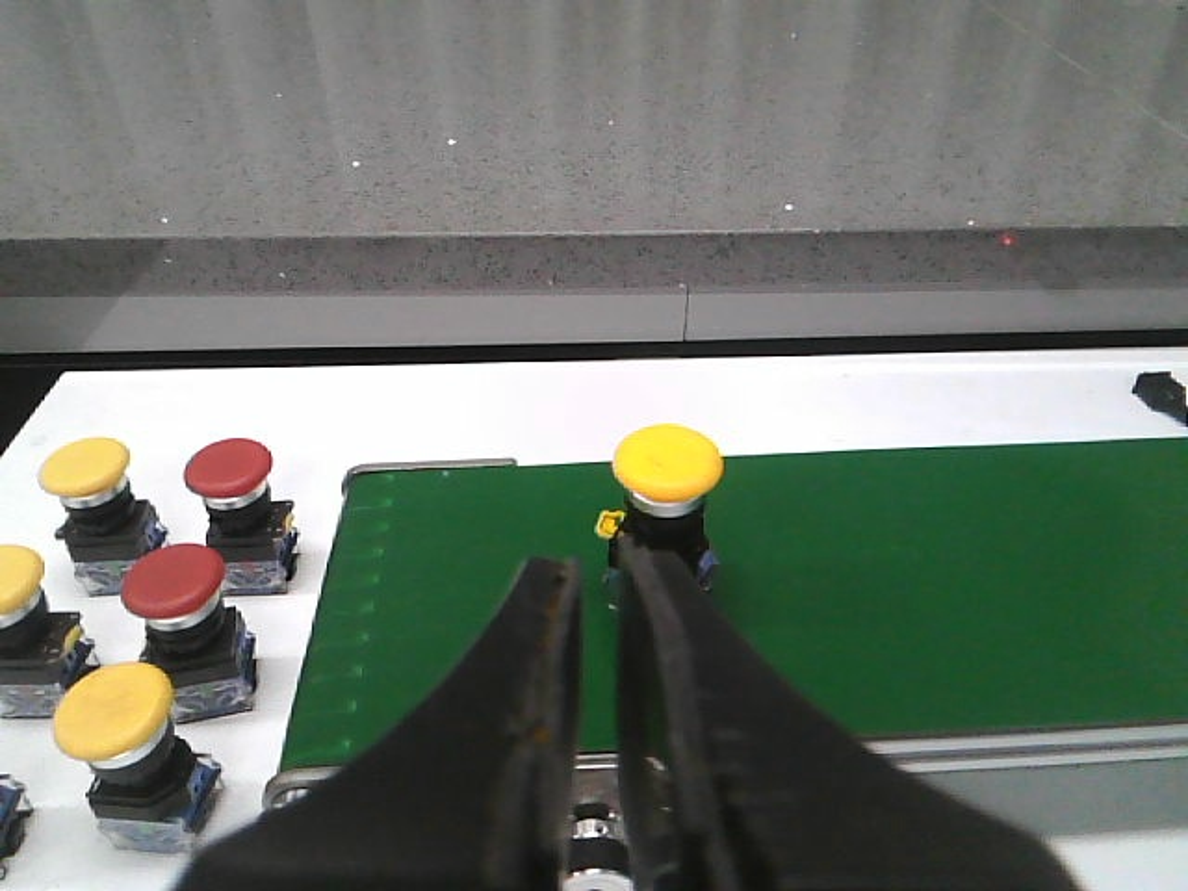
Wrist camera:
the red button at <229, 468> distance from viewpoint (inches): 16.2
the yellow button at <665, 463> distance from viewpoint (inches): 12.9
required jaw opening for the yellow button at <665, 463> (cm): 4.0
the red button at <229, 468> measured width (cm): 3.6
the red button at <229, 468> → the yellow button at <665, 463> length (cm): 20.8
